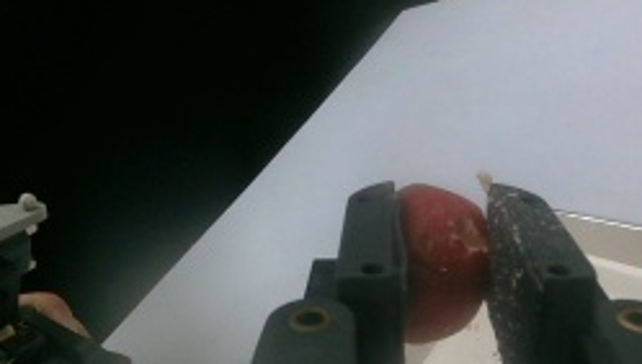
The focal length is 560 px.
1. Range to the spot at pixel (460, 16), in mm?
It's about 493 mm away.
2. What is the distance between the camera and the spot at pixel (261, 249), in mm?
438 mm from the camera.
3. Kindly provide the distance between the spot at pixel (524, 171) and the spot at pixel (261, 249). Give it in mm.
About 220 mm, straight-line.
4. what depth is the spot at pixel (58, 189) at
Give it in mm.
Around 1087 mm.
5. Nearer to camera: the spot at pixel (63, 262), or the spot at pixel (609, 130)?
The spot at pixel (609, 130) is nearer.
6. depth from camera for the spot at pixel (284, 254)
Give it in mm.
It's roughly 410 mm from the lens.
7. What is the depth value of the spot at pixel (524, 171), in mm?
Roughly 292 mm from the viewpoint.
